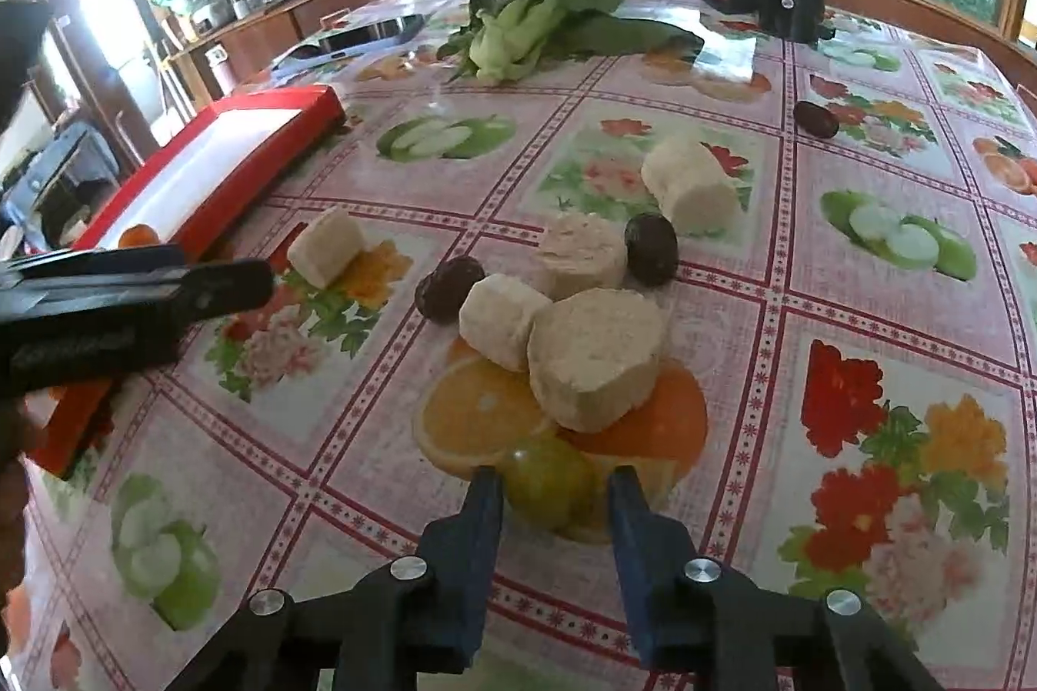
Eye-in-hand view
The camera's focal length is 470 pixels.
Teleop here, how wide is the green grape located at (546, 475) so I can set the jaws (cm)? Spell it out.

Two centimetres.

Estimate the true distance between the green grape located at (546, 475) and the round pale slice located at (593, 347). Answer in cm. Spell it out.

Three centimetres.

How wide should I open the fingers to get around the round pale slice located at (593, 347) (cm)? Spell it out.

Three centimetres.

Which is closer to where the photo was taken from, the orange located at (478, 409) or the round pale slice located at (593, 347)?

The round pale slice.

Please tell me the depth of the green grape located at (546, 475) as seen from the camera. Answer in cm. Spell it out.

Twelve centimetres.

